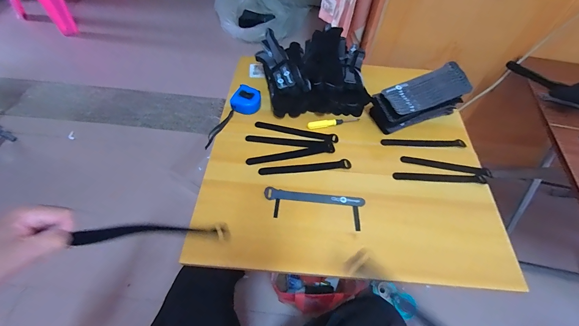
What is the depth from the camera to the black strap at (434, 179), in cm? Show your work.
Edges: (392, 176), (487, 180)
Real size across the line of sight ≈ 20.2 cm
Size in pixels = √((487 - 392)² + (180 - 176)²) = 95 px
Focal length ≈ 270 px
Distance from the camera = focal length × real size / size in pixels = 270 × 20.2 / 95 = 57.4 cm
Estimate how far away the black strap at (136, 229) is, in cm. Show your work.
Edges: (71, 237), (228, 228)
Real size across the line of sight ≈ 20.2 cm
Size in pixels = √((228 - 71)² + (237 - 228)²) = 157 px
Distance from the camera = focal length × real size / size in pixels = 270 × 20.2 / 157 = 34.7 cm
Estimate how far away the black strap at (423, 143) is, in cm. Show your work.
Edges: (380, 143), (465, 143)
Real size across the line of sight ≈ 19.8 cm
Size in pixels = 465 - 380 = 85 px
Distance from the camera = focal length × real size / size in pixels = 270 × 19.8 / 85 = 62.9 cm
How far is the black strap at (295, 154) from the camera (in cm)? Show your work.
Edges: (246, 160), (334, 146)
Real size across the line of sight ≈ 19.7 cm
Size in pixels = √((334 - 246)² + (160 - 146)²) = 89 px
Distance from the camera = focal length × real size / size in pixels = 270 × 19.7 / 89 = 59.8 cm
